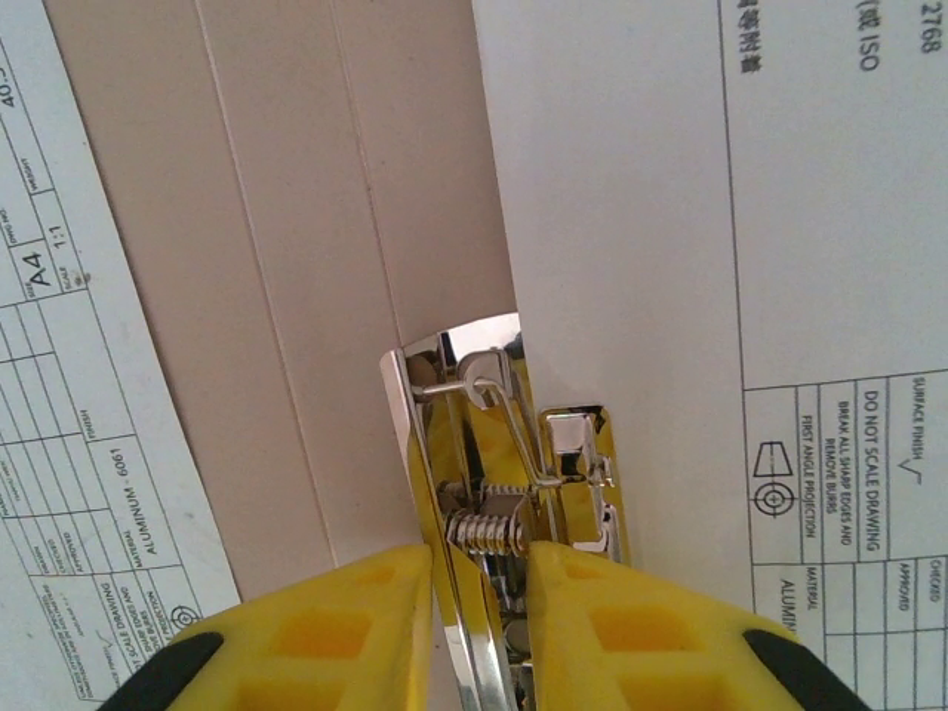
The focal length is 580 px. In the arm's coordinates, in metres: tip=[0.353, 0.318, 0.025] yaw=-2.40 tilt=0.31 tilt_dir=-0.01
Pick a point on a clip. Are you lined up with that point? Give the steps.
Clip: pixel (505, 477)
Spot straight below the gripper: (482, 568)
Gap right in the picture ≈ 0.003 m
Gap up in the picture ≈ 0.015 m
Picture right, in the arm's axes = (cos(yaw), sin(yaw)) = (cos(-2.40), sin(-2.40)) = (-0.737, -0.675)
Picture up, in the arm's axes = (-sin(yaw), cos(yaw)) = (0.675, -0.737)
Move = gap right · picture right + gap up · picture up = 0.003 · (-0.737, -0.675) + 0.015 · (0.675, -0.737) = (0.008, -0.013) m
New position = tip + move = (0.353, 0.318) + (0.008, -0.013) = (0.361, 0.305) m
Length of the move = √(0.008² + (-0.013)²) = 0.015 m
Lined up (within 0.02 m)? 0.015 < 0.02, so yes
